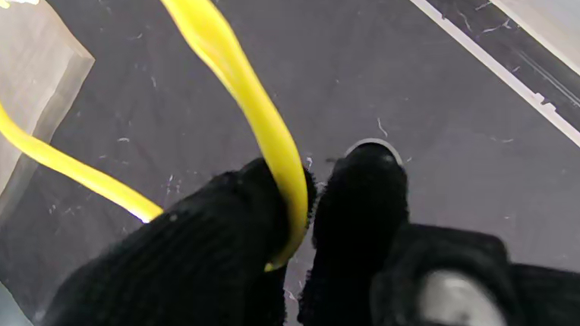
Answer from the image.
Please report the distance between the lens and the spot at pixel (48, 193). I need it in metres.
0.916 m.
I want to know how far the spot at pixel (316, 151) is from the spot at pixel (101, 167). I need it in metres.
0.465 m.
Depth reading at the spot at pixel (437, 39) (metres)?
0.572 m.
Work out which of the spot at pixel (225, 108) and the spot at pixel (559, 242) is closer to the camera.
The spot at pixel (559, 242).
